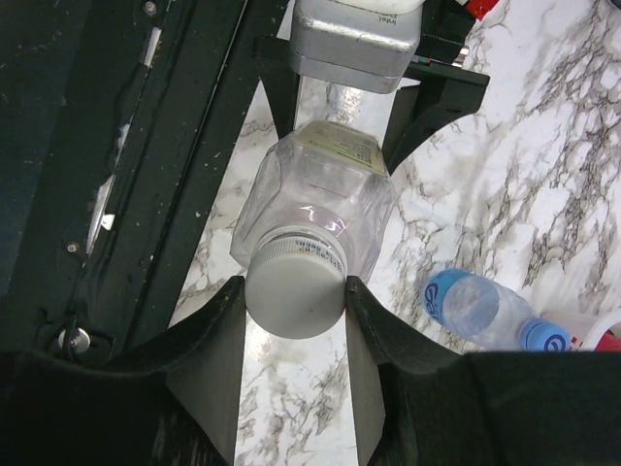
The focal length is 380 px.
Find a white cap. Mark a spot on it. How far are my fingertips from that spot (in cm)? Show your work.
Where the fingertips would meet: pixel (297, 285), depth ~ 14.9 cm
White cap: pixel (296, 291), depth ~ 13.6 cm
Forward = object depth - fingertip depth = 13.6 - 14.9 = -1.3 cm
Right of the fingertips ~ 0.0 cm
Down from the fingertips ~ 0.1 cm
Straight-line distance = sqrt(forward**2 + right**2 + down**2) = sqrt((-1.3)**2 + 0.0**2 + 0.1**2) = 1.3 cm
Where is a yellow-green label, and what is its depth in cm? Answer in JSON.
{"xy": [342, 146], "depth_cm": 19.0}
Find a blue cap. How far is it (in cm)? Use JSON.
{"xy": [545, 335], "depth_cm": 28.4}
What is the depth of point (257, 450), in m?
0.452
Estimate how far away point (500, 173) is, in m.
0.431
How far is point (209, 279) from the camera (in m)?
0.406
